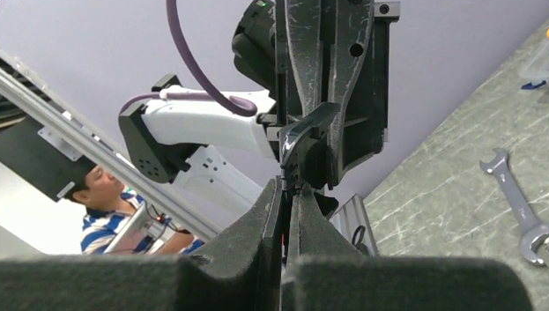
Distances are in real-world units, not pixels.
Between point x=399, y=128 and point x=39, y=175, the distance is 91.6 centimetres.
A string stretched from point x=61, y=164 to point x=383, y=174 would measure 83.9 centimetres.
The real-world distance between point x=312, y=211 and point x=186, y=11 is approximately 74.4 centimetres.
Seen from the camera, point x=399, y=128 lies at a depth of 80.9 centimetres.
